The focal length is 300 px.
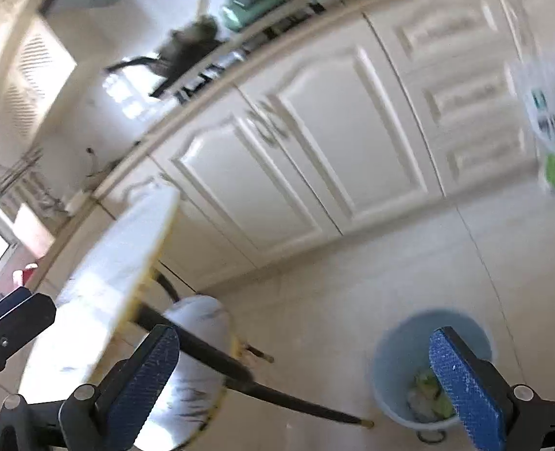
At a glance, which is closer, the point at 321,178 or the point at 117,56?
the point at 321,178

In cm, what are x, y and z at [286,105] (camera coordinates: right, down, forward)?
(2.1, -35.0, 81.9)

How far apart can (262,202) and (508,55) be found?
0.969 meters

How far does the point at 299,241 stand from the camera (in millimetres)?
1162

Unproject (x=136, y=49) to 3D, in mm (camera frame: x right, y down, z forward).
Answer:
(-736, -908, 1219)

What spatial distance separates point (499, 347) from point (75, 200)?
6.264 feet

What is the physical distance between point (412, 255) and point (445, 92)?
56.2cm

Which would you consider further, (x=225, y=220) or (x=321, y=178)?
(x=225, y=220)

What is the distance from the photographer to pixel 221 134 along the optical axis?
90.2 cm

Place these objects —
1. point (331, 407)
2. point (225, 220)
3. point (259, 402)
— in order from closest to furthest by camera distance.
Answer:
point (331, 407) < point (259, 402) < point (225, 220)

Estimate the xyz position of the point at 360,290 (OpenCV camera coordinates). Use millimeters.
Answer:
(291, 226, 1007)

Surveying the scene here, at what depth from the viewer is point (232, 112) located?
85.1 cm

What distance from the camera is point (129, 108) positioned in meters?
1.427

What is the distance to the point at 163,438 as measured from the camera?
429 mm

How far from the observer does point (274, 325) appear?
1124 mm

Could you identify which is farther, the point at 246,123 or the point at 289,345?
the point at 289,345

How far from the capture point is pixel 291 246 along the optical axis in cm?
119.0

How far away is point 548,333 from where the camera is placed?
493 millimetres

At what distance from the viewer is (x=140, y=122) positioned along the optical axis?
1.471 metres

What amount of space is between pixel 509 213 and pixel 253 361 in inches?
42.89

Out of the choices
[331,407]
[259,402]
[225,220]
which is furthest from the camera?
[225,220]

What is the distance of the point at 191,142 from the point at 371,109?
57.2cm

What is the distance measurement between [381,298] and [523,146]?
2.451ft
